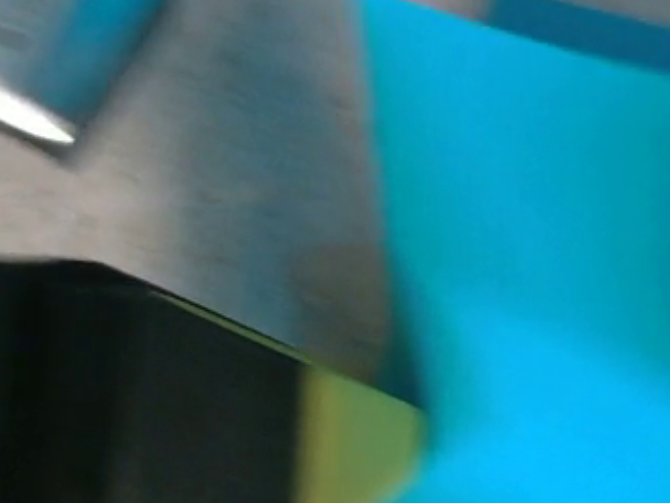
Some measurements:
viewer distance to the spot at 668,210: 5.3 inches.
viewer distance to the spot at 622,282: 5.6 inches.
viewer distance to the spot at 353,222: 7.4 inches.
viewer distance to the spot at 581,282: 5.8 inches.
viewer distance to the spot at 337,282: 7.6 inches.
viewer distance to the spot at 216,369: 5.5 inches.
